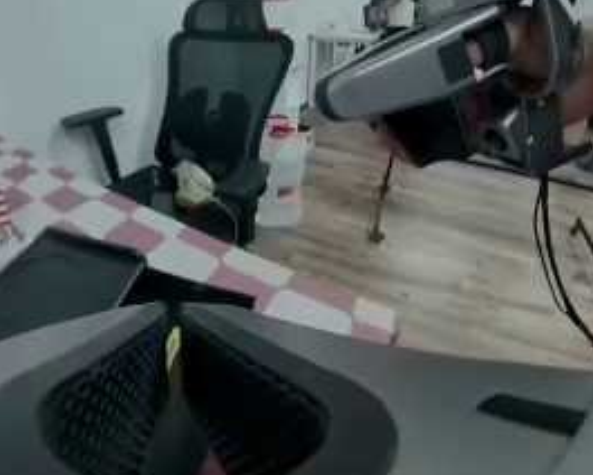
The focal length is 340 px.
Prompt: which of the surface at (x=294, y=314) and the surface at (x=260, y=101) does the camera see from farther away
Response: surface at (x=260, y=101)

Prompt: How far is it from the surface at (x=79, y=86) over to the surface at (x=146, y=240), in inches? Just the number.
Response: 30.5

Prompt: Say the depth of the surface at (x=446, y=321). In inches, please. Just the number.
Response: 56.2

Prompt: I'd like the distance from the camera to the surface at (x=231, y=285). In inches, please. Just the number.
Response: 16.9

Prompt: Tell me: the surface at (x=146, y=240) or the surface at (x=345, y=272), which is nearer the camera?
Response: surface at (x=146, y=240)

Prompt: Distance, the surface at (x=231, y=285) to the surface at (x=294, y=314), in inches? Just the number.
Response: 3.3

Prompt: depth from camera for the surface at (x=79, y=86)
In inches, please. Just the number.
Response: 33.3

